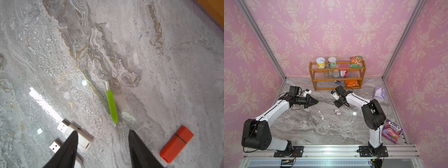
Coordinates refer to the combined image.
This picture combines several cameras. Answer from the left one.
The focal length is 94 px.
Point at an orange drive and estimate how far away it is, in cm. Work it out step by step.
Position in the image: (176, 144)
Endpoints: (163, 159), (188, 129)
Size in the image = √((188 - 163)² + (159 - 129)²) = 39 px
Actual size ≈ 5.5 cm
Distance from the camera = focal length × actual size / size in the image = 94 × 5.5 / 39 = 13.3 cm
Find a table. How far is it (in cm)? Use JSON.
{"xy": [157, 57], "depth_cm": 14.1}
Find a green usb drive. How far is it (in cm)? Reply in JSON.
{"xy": [111, 104], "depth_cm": 12.4}
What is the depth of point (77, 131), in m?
0.14
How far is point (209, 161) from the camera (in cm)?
14.6
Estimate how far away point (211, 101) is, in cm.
14.3
